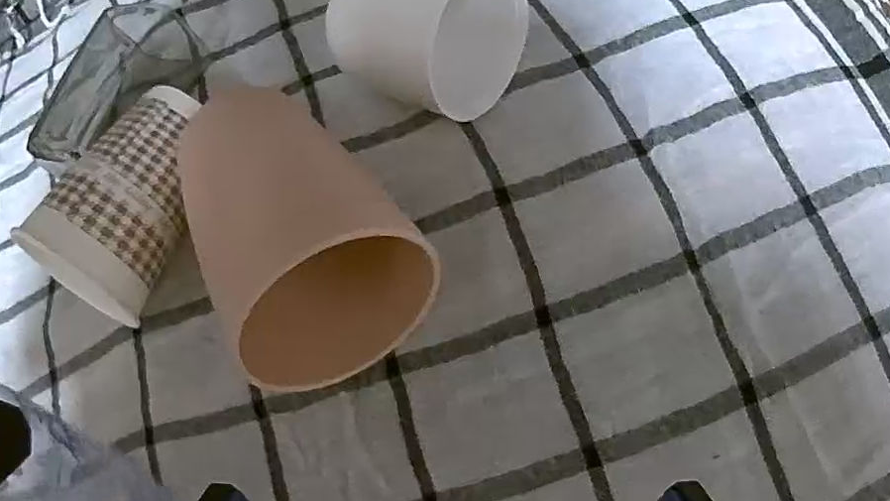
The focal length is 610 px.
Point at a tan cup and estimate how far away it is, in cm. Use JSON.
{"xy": [319, 278], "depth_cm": 23.3}
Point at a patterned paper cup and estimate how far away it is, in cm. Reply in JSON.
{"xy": [104, 233], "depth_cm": 21.3}
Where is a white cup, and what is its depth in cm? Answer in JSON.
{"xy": [429, 27], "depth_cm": 20.1}
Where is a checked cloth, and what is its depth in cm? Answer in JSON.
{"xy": [737, 247], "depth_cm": 21.3}
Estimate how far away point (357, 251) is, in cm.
23.2
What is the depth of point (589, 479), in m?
0.201
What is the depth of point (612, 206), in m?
0.230
